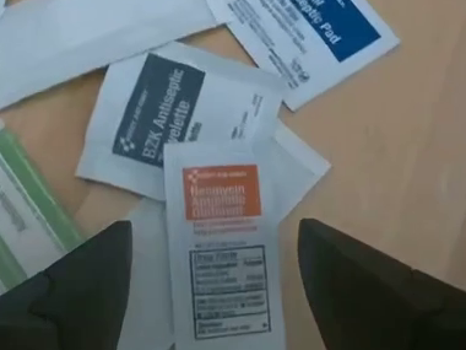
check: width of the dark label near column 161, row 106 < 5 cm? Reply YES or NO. YES
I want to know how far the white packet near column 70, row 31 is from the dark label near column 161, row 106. It's about 4 cm.
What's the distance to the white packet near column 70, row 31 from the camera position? The depth is 13 cm.
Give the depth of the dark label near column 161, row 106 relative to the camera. I'd estimate 13 cm.
